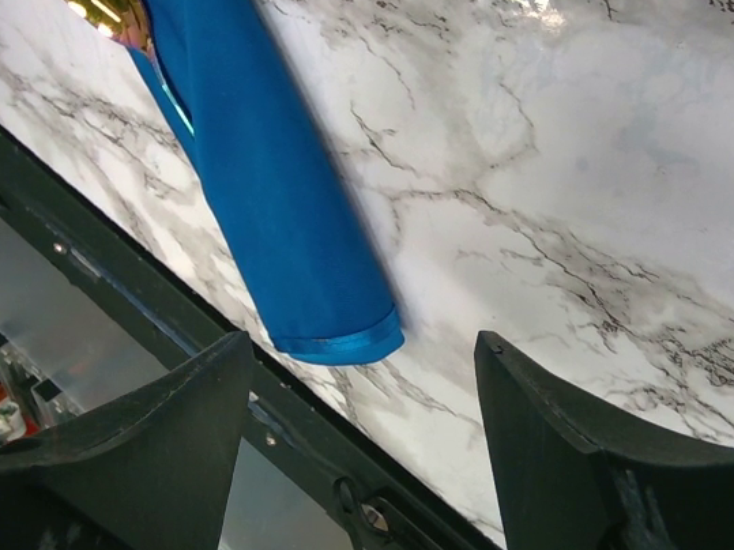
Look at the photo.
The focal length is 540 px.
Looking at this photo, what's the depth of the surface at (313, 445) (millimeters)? Depth: 392 mm.
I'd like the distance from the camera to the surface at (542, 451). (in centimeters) 8.7 cm, roughly.
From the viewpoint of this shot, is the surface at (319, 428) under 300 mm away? no
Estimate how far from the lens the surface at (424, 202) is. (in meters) Around 0.203 m.
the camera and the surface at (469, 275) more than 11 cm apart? yes
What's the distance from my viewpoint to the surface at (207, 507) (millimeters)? About 112 mm from the camera.
